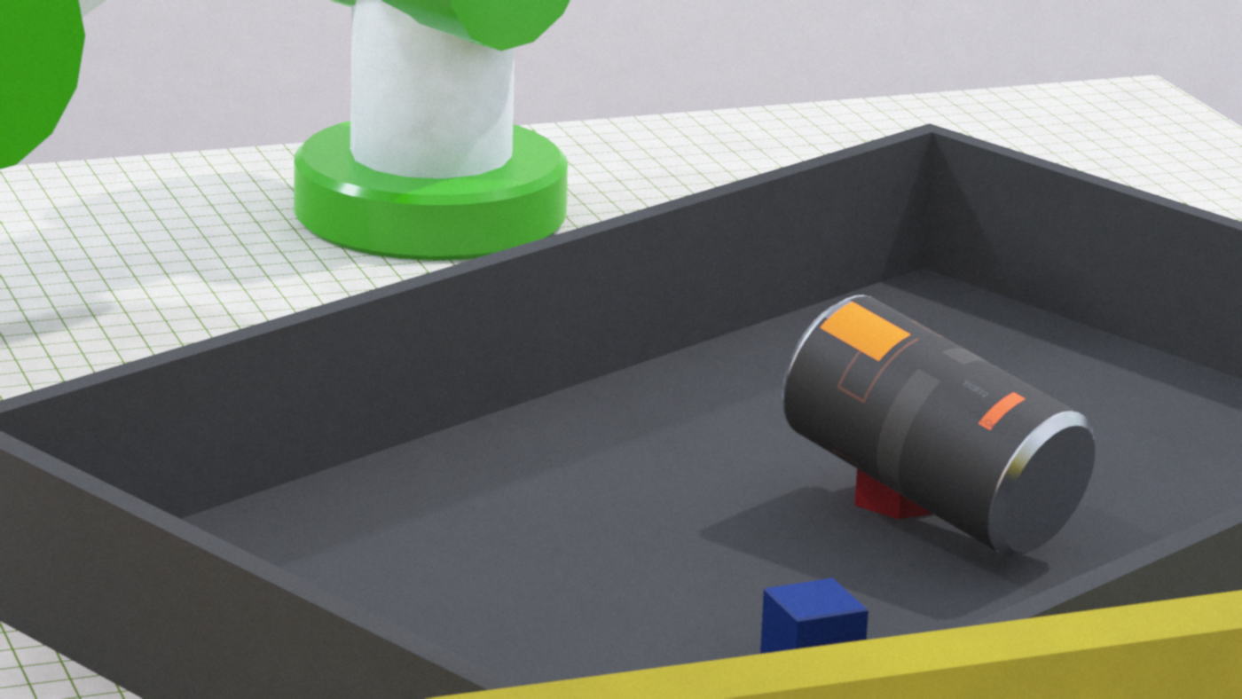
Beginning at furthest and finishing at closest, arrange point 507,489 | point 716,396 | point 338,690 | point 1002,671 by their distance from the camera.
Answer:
point 716,396 > point 507,489 > point 338,690 > point 1002,671

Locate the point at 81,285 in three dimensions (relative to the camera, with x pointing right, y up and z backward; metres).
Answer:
(-0.264, 0.031, -1.817)

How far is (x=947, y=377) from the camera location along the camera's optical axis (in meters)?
1.520

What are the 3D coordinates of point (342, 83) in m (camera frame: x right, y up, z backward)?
(-0.326, 0.311, -4.344)

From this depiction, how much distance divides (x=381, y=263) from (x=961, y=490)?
0.452m

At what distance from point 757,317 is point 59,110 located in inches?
13.77

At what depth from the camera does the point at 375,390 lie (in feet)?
5.303

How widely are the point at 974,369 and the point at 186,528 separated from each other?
1.137ft

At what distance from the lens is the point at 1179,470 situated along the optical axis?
164.1 centimetres

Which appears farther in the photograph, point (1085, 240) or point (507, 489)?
point (1085, 240)

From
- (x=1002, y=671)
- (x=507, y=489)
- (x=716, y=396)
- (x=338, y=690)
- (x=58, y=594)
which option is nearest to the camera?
(x=1002, y=671)

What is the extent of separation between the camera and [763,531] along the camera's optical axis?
61.53 inches

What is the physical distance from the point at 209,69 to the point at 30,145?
2646 mm

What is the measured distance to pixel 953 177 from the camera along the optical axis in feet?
6.054

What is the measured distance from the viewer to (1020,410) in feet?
4.926

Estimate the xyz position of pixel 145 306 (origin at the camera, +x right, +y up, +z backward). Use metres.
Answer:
(-0.230, 0.021, -1.793)

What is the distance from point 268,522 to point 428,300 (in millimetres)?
134

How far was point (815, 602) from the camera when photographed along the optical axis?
142.8cm

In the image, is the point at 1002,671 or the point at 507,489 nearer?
the point at 1002,671

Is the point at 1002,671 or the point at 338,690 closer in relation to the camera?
the point at 1002,671

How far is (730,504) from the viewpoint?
5.212 feet

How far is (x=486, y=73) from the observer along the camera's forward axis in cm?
187.0

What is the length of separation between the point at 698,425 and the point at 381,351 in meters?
0.154
